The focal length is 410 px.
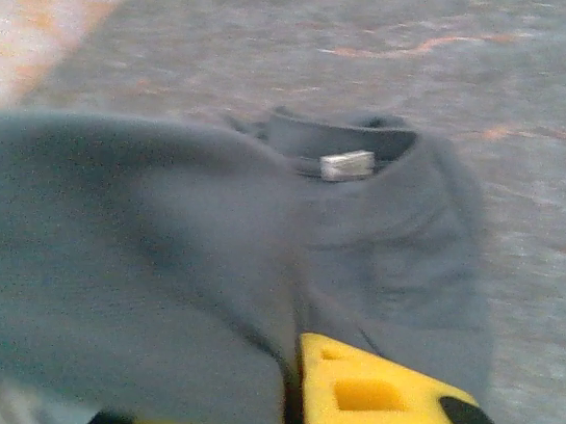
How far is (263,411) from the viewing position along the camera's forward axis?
6.2 cm

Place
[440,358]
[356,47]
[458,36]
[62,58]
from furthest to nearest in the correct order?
[62,58], [356,47], [458,36], [440,358]

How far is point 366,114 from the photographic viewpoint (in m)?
0.343

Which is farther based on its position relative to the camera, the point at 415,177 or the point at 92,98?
the point at 92,98

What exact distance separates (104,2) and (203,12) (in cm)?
24.9

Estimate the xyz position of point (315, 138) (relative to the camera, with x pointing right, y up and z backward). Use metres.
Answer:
(0.021, 0.048, -0.263)

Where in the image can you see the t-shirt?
(160,245)

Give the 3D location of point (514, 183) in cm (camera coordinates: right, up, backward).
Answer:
(16.2, 2.0, -27.9)

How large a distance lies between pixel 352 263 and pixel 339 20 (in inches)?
10.97

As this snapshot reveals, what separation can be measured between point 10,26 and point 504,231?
665 millimetres

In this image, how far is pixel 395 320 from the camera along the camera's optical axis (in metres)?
0.249

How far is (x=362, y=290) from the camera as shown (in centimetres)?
25.4

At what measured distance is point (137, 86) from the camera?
46.9 centimetres

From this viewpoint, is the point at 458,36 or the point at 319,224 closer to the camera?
the point at 319,224

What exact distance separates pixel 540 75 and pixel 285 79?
21.9 centimetres

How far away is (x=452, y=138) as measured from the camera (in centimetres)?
30.9

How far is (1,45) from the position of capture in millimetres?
565

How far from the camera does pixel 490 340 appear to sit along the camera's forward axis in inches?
9.45
